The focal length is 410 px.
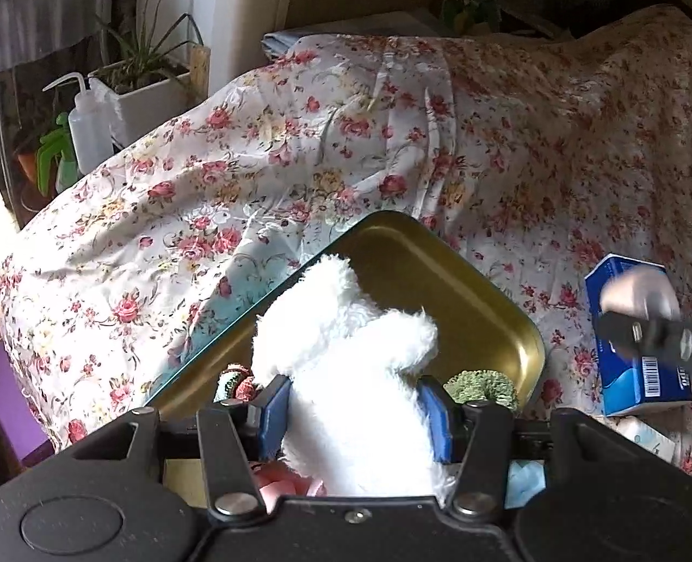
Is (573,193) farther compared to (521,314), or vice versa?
(573,193)

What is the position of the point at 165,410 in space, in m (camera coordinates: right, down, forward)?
(-0.118, 0.084, 0.237)

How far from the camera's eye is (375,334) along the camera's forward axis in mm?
135

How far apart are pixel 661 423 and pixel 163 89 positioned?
0.73m

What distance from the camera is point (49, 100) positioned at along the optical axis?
668 millimetres

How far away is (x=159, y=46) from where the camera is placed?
1.562 ft

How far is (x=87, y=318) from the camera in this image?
0.27m

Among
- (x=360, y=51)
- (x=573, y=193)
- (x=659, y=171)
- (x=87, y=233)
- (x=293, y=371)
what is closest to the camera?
(x=293, y=371)

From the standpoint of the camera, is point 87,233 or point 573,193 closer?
point 87,233

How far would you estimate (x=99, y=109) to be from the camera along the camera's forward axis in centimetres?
44.1

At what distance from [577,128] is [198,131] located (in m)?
0.49

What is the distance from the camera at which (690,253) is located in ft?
1.58

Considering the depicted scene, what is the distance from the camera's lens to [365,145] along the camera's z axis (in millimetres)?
356

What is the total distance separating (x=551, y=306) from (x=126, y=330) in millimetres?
379

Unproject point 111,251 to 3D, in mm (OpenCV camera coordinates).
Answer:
(-198, -26, 304)

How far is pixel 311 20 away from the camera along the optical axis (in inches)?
17.51

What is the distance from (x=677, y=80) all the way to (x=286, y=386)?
1.00m
